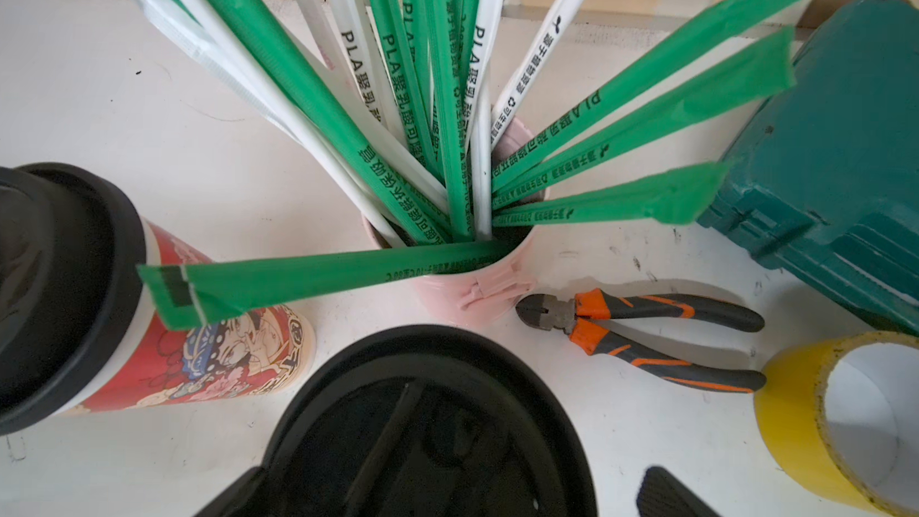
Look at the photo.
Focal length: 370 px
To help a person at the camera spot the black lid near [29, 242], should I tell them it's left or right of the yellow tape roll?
left
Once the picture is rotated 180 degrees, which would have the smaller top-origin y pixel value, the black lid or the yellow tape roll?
the yellow tape roll
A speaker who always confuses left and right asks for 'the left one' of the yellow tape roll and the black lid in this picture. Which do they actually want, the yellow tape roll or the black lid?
the yellow tape roll
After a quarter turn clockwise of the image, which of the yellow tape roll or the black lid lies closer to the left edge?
the yellow tape roll
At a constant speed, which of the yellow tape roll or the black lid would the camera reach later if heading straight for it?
the yellow tape roll
